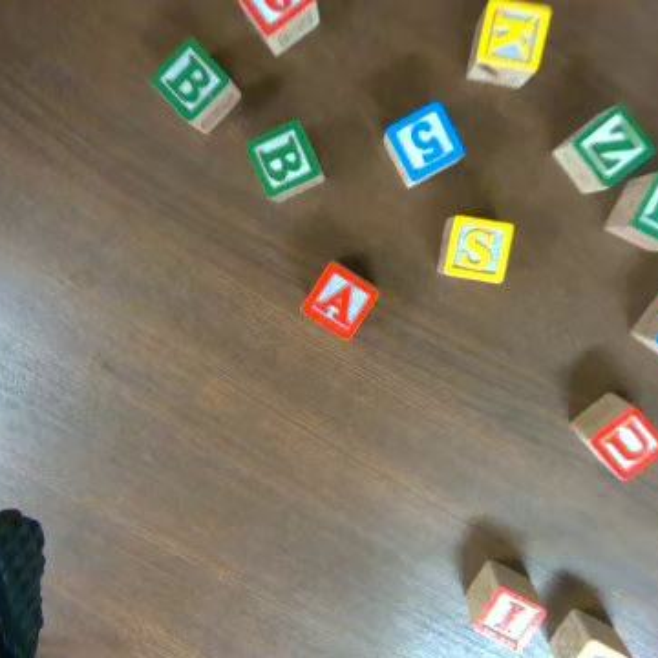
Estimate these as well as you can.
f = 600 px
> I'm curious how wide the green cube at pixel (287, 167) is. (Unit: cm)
About 3.0 cm across.
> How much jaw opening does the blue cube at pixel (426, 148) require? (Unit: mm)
It measures about 34 mm.
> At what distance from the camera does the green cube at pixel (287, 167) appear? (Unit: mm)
Around 298 mm.
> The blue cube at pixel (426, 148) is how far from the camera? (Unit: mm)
293 mm or so.
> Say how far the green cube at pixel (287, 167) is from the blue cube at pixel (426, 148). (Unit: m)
My estimate is 0.070 m.
